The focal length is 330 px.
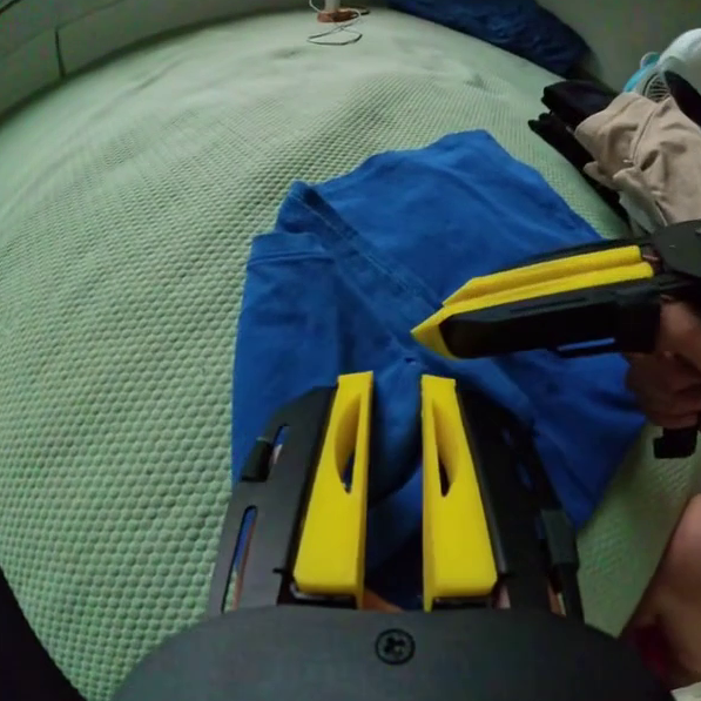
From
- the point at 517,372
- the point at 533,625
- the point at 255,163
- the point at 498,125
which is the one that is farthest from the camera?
the point at 498,125

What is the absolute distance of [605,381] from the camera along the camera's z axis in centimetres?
21.9

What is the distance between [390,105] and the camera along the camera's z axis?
41.2 cm

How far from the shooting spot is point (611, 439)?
197 mm

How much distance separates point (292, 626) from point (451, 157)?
0.405m

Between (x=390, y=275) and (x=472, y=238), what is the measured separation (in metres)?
0.096

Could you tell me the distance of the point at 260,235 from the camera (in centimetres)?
25.5

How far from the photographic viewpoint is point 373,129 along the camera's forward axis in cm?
37.1

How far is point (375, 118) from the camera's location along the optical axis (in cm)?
38.6

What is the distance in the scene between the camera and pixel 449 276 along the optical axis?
10.16 inches

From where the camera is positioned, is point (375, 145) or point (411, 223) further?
point (375, 145)

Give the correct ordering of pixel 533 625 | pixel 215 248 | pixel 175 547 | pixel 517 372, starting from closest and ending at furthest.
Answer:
pixel 533 625 < pixel 175 547 < pixel 517 372 < pixel 215 248

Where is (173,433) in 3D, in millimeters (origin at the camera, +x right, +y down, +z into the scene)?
(-115, 49, 193)

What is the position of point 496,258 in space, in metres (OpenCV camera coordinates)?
(0.124, -0.084, 0.267)

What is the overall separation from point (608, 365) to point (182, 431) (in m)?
0.333

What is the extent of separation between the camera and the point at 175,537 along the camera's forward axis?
16.5 centimetres

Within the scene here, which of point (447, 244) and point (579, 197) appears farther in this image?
point (579, 197)

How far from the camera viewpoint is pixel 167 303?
0.765ft

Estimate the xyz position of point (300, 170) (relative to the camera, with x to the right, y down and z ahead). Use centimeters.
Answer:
(-5.5, -18.3, 31.5)

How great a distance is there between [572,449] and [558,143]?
469 millimetres

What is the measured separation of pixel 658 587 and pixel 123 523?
502 mm

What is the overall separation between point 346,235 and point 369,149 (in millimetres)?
164
